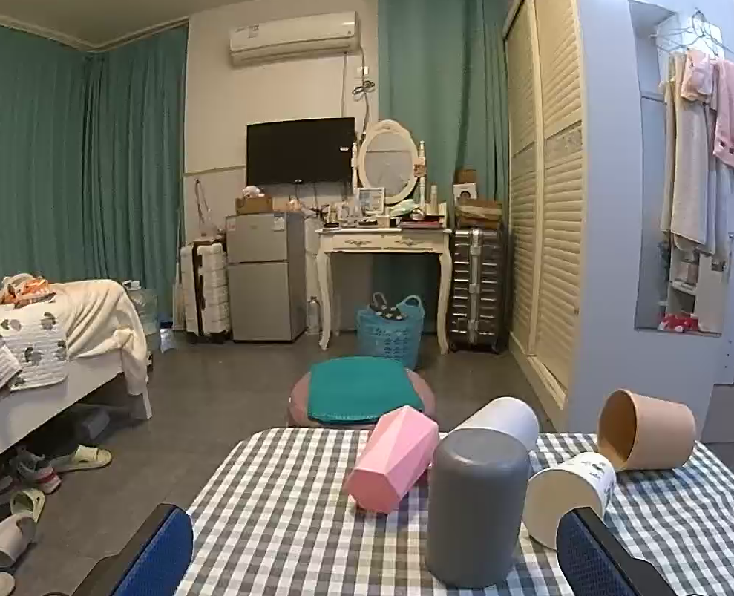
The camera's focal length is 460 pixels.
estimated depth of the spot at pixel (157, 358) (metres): 2.57
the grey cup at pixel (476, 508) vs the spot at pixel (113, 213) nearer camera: grey cup at pixel (476, 508)
